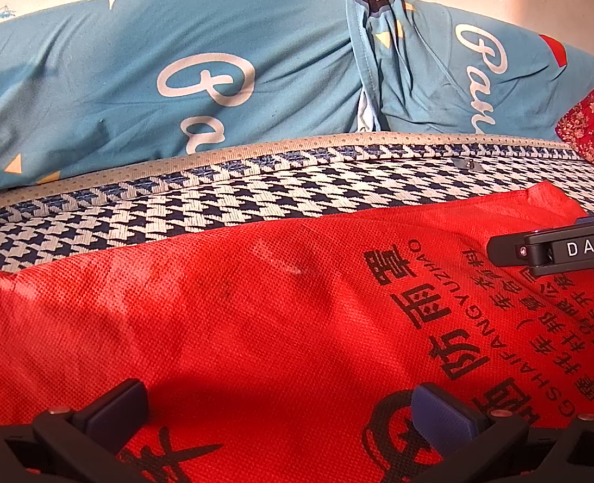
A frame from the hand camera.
What's the z-distance of pixel column 9, row 324 from the camera? Answer: 5.6 in
Along the viewing direction, how far away is pixel column 248, row 469? Answer: 4.8 in
Could you estimate how far pixel column 398, row 407 is from the camera? Answer: 5.8 in
I want to know how far pixel column 9, row 324 is from pixel column 279, row 371. Answer: 4.8 in
Could you tell me how far apart pixel column 4, row 315 and pixel column 398, row 407 really are? Answer: 6.8 in
What's the z-distance of pixel column 4, row 315 from the camera? Answer: 5.6 in
